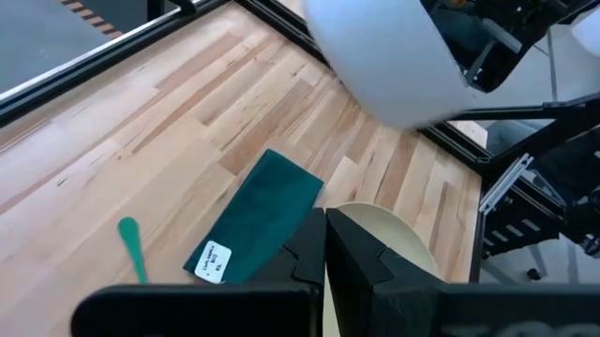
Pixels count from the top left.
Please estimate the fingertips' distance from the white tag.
about 0.329 m
